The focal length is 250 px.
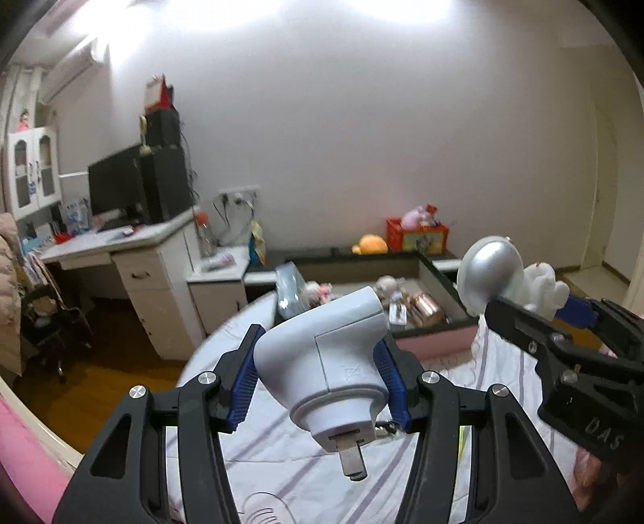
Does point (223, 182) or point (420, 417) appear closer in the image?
point (420, 417)

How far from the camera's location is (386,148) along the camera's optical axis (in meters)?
1.264

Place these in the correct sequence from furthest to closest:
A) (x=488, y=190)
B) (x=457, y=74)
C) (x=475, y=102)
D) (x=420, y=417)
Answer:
(x=488, y=190) → (x=475, y=102) → (x=457, y=74) → (x=420, y=417)

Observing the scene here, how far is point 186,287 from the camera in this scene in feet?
3.706

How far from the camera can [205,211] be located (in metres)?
1.356

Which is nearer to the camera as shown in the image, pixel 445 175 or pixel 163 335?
pixel 163 335

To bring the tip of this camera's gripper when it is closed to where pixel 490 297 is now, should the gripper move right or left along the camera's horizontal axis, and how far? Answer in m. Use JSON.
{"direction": "right", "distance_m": 0.095}

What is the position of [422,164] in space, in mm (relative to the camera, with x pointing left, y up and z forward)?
(-640, 601, 1306)

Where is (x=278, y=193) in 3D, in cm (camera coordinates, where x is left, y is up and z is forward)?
(21.1, 40.4, 135.7)

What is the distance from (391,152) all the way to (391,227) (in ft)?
1.440

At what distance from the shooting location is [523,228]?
1.494 meters

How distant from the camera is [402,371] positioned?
0.263ft

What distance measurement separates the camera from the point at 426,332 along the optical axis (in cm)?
27.7

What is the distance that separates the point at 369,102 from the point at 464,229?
3.426 ft

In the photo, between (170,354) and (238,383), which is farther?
(170,354)

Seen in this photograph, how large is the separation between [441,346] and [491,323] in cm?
21.3

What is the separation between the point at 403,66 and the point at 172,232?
155.5 centimetres

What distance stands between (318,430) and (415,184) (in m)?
1.520

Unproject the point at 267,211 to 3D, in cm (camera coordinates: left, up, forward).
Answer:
(28.1, 31.2, 139.6)

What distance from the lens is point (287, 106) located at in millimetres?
1142

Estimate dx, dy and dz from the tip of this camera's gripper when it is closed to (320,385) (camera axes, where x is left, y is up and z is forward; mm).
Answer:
(-2, -6, -54)

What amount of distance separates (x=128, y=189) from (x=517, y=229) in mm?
2751

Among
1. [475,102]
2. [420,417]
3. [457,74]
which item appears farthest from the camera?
[475,102]

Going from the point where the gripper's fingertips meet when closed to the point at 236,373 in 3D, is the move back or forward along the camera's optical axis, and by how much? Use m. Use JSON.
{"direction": "back", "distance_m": 0.047}

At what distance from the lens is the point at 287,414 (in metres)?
0.239

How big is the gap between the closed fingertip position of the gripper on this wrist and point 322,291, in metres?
0.288

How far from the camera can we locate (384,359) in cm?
8.9
